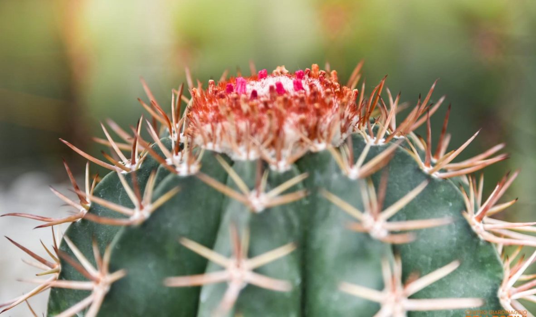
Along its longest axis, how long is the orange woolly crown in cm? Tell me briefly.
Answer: I'd guess 6 centimeters.
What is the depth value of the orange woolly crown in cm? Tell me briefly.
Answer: Close to 28 centimeters.
